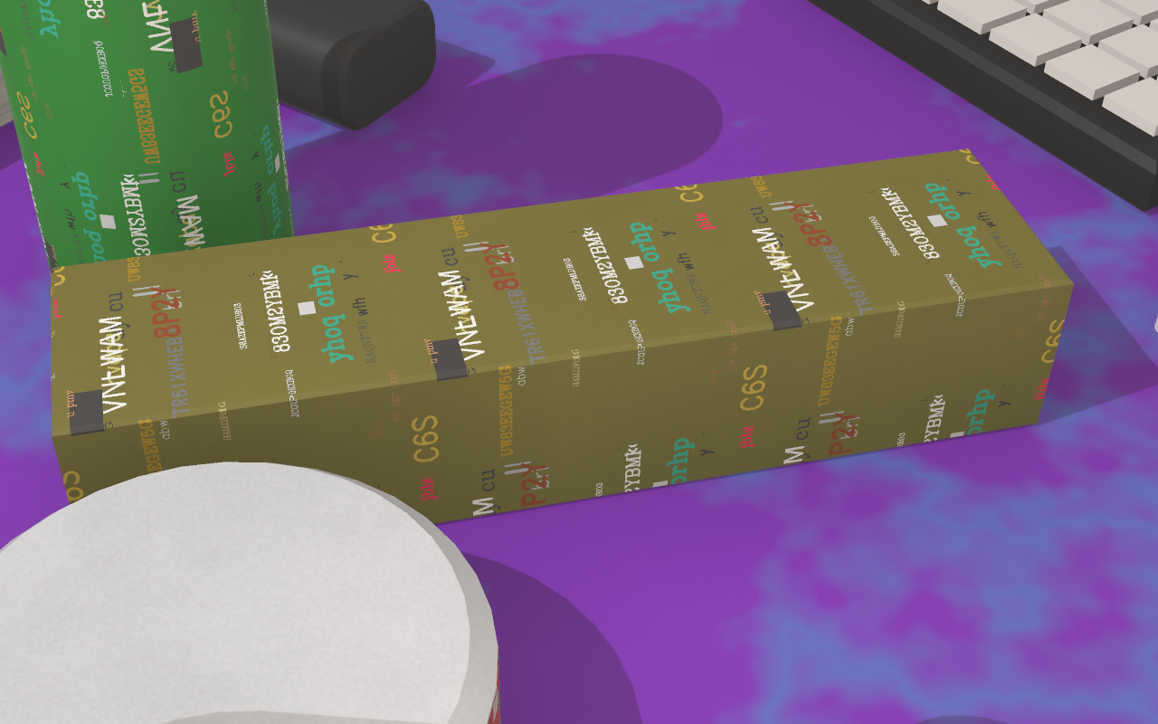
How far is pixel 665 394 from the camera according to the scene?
0.974ft

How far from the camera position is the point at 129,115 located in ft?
1.016

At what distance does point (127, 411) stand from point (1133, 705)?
0.175 metres

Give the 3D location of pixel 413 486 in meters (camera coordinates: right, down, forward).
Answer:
(-0.030, 0.022, 0.296)

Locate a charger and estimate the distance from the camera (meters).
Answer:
[351,55], 0.390 meters

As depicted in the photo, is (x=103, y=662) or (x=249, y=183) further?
(x=249, y=183)

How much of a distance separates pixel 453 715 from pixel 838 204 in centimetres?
14.1

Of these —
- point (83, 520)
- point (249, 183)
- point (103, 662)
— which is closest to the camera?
point (103, 662)

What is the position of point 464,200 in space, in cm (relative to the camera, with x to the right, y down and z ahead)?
(-2.7, -3.8, 38.5)

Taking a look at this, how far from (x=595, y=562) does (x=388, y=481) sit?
40 mm

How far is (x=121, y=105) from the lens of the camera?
1.011 feet

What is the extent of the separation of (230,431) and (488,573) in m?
0.053

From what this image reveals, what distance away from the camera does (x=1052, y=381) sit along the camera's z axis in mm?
338

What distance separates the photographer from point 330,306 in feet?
0.968

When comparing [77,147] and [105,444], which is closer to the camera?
[105,444]

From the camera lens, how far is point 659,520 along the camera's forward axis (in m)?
0.306

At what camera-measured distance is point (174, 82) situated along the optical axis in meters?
0.308

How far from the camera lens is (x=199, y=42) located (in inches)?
12.08
